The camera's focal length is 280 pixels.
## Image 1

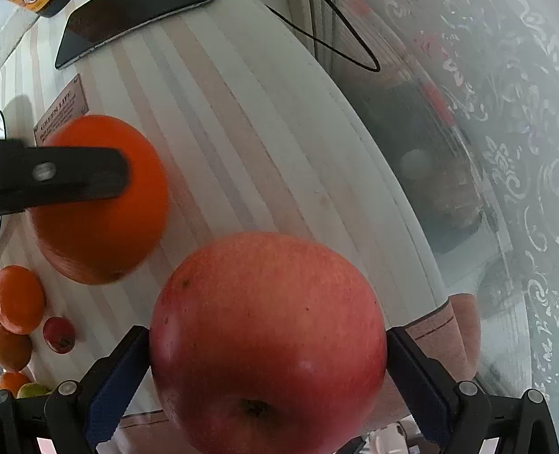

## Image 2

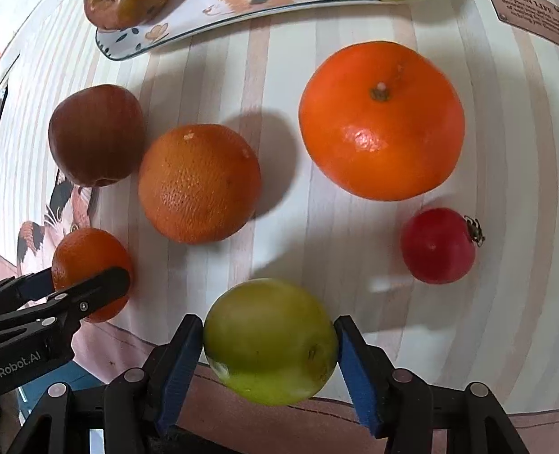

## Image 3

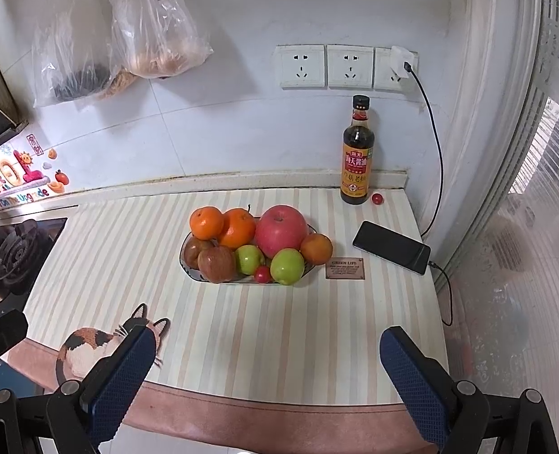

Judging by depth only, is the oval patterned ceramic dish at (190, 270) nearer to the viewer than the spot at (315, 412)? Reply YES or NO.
NO
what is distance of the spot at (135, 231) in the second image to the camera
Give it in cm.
The scene depth at the spot at (135, 231) in the second image is 17.2 cm.
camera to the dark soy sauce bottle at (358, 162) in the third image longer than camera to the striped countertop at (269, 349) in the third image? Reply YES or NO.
YES
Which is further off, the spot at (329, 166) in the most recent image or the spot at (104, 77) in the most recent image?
Comparing the spot at (329, 166) in the most recent image with the spot at (104, 77) in the most recent image, the object at greater depth is the spot at (329, 166) in the most recent image.
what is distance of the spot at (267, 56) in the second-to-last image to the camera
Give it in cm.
Looking through the camera, the spot at (267, 56) in the second-to-last image is about 13.4 cm away.
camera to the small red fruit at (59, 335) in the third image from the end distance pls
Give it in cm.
The small red fruit at (59, 335) in the third image from the end has a depth from the camera of 15.7 cm.
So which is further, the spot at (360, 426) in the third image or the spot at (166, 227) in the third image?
Looking at the spot at (360, 426) in the third image and the spot at (166, 227) in the third image, the one further back is the spot at (166, 227) in the third image.
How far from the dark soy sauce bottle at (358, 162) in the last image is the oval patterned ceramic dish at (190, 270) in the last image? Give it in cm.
distance from the oval patterned ceramic dish at (190, 270) in the last image to the dark soy sauce bottle at (358, 162) in the last image is roughly 38.8 cm
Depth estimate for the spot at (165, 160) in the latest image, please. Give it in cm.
The camera's distance to the spot at (165, 160) in the latest image comes out to 64.3 cm.
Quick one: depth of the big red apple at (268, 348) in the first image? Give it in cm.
The big red apple at (268, 348) in the first image sits 7.2 cm from the camera.
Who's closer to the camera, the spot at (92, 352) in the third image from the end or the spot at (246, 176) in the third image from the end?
Of the two, the spot at (92, 352) in the third image from the end and the spot at (246, 176) in the third image from the end, the one nearest the camera is the spot at (246, 176) in the third image from the end.
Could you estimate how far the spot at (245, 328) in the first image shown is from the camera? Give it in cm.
The distance between the lens and the spot at (245, 328) in the first image shown is 7.3 cm.
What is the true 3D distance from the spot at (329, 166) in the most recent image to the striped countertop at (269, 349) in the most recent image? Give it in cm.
In the real scene, the spot at (329, 166) in the most recent image and the striped countertop at (269, 349) in the most recent image are separated by 42.4 cm, point to point.
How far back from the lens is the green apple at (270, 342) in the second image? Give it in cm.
The photo places the green apple at (270, 342) in the second image at a depth of 8.7 cm.
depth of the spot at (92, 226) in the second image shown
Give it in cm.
The distance between the lens and the spot at (92, 226) in the second image shown is 19.1 cm.
